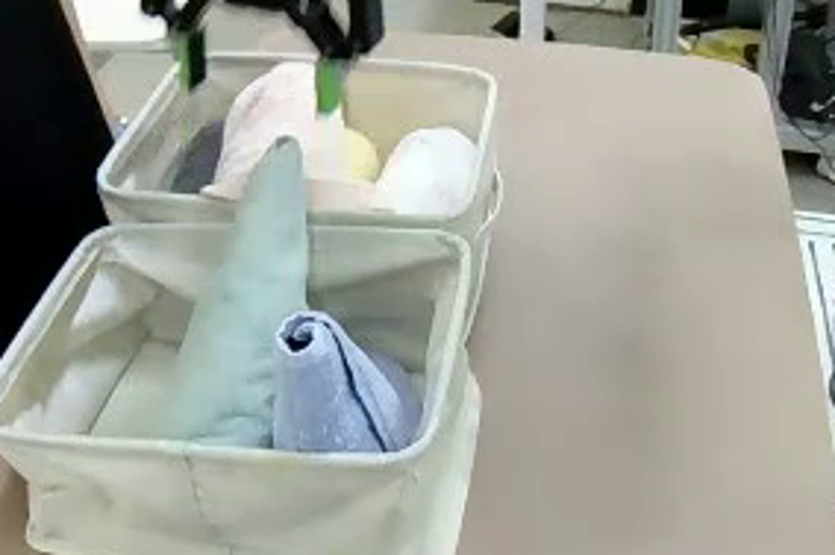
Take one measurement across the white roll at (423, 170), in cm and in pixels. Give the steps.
Real size ≈ 7.3 cm
Endpoints: (387, 163), (476, 181)
Size in the image = √((476 − 387)² + (181 − 163)²) = 91 px
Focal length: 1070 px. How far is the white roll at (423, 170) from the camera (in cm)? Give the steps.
Distance from the camera = focal length × real size / size in the image = 1070 × 7.3 / 91 = 85.8 cm
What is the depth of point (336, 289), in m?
0.73
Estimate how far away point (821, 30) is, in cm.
245.0
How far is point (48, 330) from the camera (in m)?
0.71
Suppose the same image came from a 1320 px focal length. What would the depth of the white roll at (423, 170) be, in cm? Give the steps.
Distance from the camera = focal length × real size / size in the image = 1320 × 7.3 / 91 = 105.9 cm
